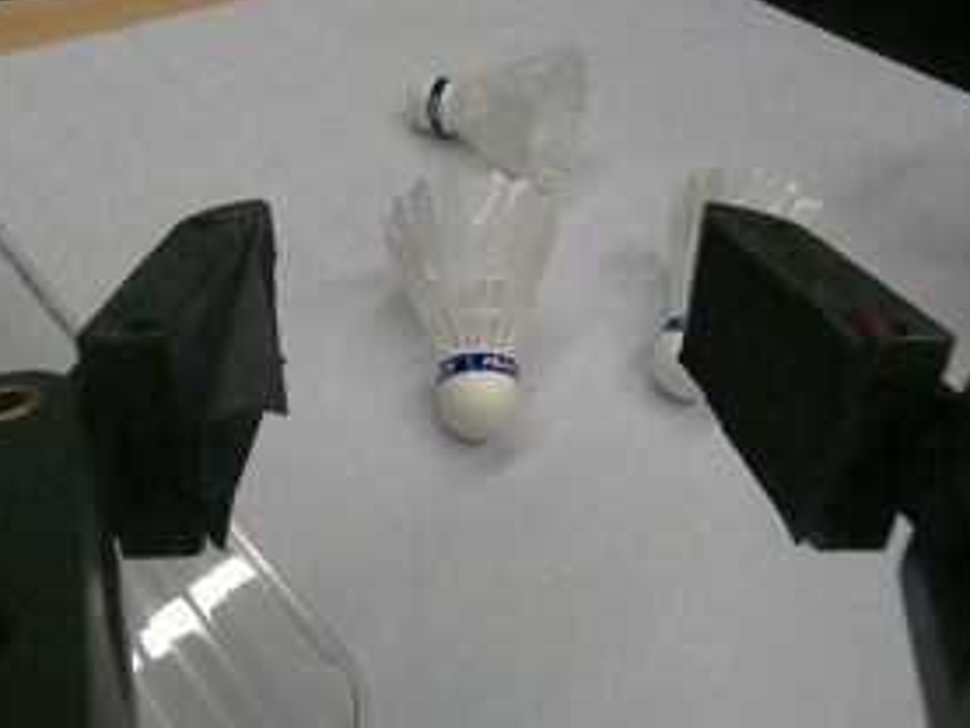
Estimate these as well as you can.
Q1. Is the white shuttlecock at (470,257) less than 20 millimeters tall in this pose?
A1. No

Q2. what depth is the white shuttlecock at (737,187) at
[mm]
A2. 267

